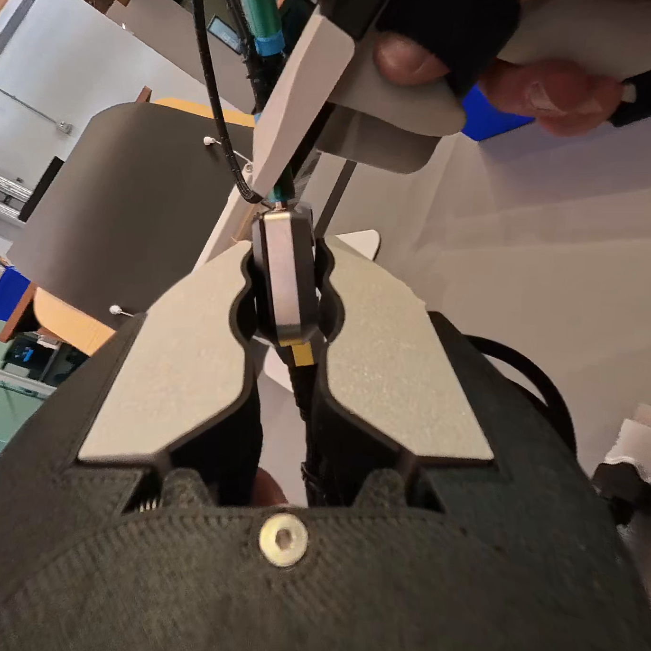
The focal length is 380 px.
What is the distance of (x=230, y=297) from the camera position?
0.096 metres

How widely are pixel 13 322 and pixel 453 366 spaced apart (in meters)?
1.782

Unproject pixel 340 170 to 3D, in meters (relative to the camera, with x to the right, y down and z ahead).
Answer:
(0.026, -0.279, 0.654)

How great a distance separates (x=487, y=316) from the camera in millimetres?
311

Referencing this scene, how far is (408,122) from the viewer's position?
4.68 inches

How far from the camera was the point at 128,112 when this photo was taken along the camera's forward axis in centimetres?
48.3

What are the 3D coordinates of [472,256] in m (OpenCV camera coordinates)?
(0.127, -0.064, 0.343)

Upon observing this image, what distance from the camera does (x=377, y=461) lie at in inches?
2.77

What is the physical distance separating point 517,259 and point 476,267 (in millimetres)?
35

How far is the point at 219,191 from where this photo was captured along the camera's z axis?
0.417m

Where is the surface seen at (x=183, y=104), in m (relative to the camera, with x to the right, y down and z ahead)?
(-0.189, -0.295, 0.456)

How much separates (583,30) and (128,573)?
0.175 metres

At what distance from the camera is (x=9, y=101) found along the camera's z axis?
11.059ft

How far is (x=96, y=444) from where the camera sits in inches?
2.51

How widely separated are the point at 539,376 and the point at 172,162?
0.441 meters

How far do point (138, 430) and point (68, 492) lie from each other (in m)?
0.013

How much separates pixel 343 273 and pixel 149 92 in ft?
6.120

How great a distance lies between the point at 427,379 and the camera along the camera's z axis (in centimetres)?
8.0
